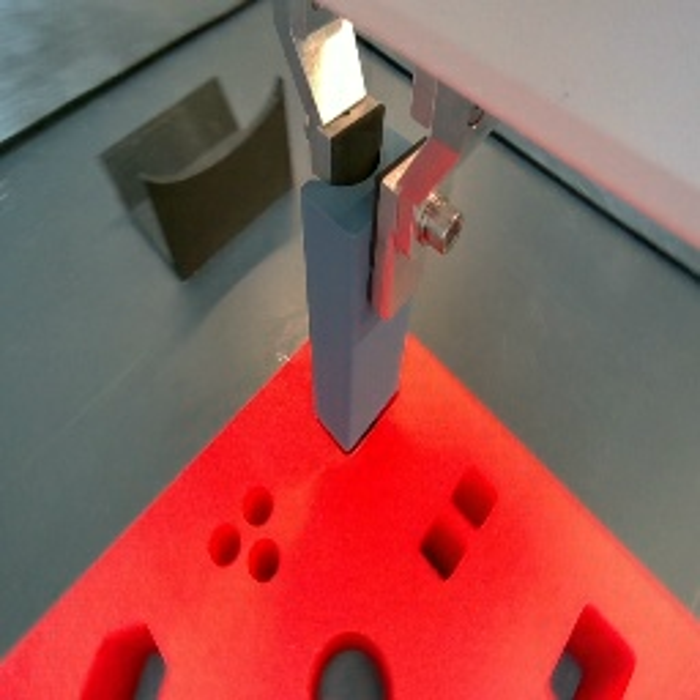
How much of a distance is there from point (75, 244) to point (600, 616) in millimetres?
408

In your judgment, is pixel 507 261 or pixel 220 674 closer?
pixel 220 674

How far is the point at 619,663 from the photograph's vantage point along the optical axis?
18.7cm

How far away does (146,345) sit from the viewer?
0.311 m

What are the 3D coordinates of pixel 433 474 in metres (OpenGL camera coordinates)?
(0.046, -0.046, -0.215)

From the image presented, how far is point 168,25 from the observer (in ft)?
1.537

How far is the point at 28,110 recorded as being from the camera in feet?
1.343

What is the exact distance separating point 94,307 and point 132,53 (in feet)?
0.820

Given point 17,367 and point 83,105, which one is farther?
point 83,105

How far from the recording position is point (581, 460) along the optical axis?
26.9 centimetres

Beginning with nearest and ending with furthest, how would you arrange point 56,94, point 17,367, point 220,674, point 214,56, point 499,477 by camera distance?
point 220,674
point 499,477
point 17,367
point 56,94
point 214,56

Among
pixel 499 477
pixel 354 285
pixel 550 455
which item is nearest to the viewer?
pixel 354 285

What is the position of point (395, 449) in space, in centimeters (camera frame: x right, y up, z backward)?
(2.7, -3.7, -22.1)

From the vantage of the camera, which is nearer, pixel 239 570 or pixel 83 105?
pixel 239 570

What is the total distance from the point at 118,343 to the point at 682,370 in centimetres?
40.1

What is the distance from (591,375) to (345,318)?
222 mm

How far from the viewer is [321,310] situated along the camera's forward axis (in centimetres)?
16.4

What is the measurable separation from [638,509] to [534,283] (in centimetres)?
13.8

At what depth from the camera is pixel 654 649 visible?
0.180 m

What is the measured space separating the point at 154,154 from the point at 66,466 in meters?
0.207

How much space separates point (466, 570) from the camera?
195 mm

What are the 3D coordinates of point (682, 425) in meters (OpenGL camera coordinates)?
(0.223, -0.035, -0.278)

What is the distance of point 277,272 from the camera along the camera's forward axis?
13.35 inches
